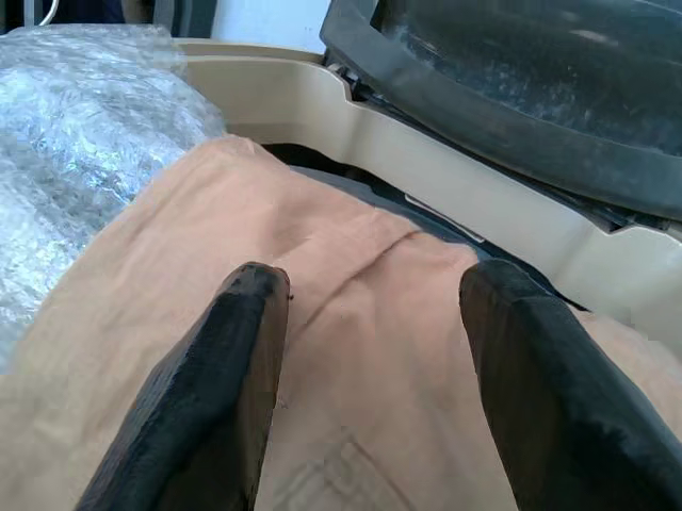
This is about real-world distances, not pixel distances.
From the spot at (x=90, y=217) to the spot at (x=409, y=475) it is 11.9 centimeters.
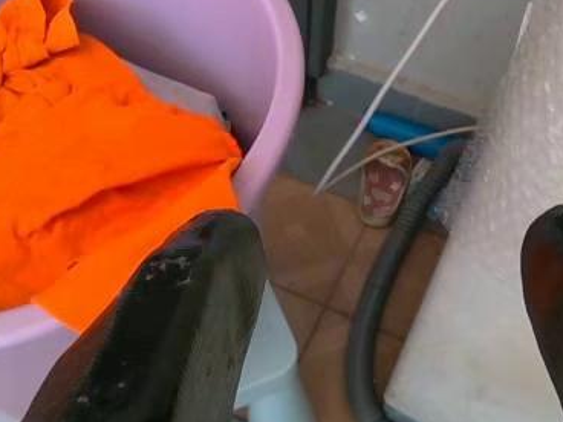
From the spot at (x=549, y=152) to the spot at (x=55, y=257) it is 25.0 centimeters.
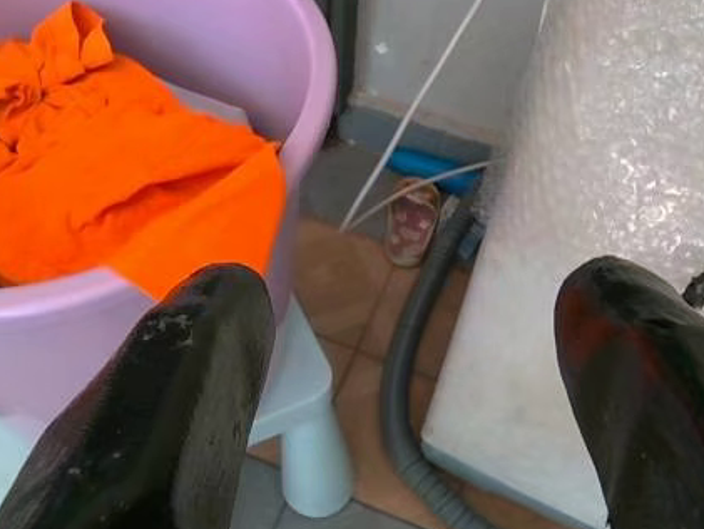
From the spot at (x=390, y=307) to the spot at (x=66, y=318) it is 73.8 centimeters.
